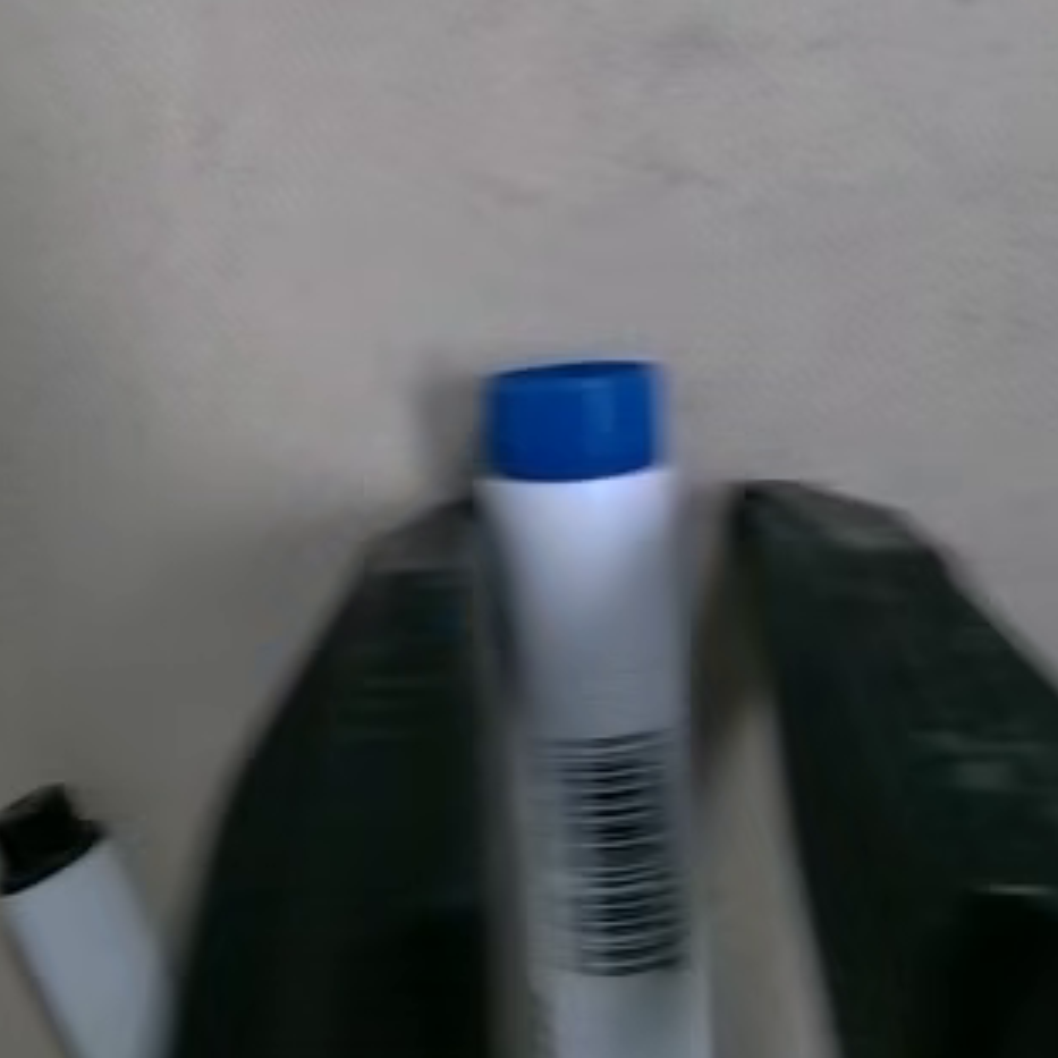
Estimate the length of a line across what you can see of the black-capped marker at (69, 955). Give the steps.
True span ≈ 1.0 cm
Opposite edges: (25, 973), (148, 924)
Span in the image = √((148 − 25)² + (973 − 924)²) = 132 px
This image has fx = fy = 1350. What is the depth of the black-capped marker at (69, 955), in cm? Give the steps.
Distance = focal length × true span ÷ span in the image = 1350 × 1.0 ÷ 132 = 10.2 cm
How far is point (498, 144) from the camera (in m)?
0.10
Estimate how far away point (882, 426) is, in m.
0.11
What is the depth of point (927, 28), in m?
0.10
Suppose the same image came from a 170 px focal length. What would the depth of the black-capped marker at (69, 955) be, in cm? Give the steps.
Distance = focal length × true span ÷ span in the image = 170 × 1.0 ÷ 132 = 1.3 cm
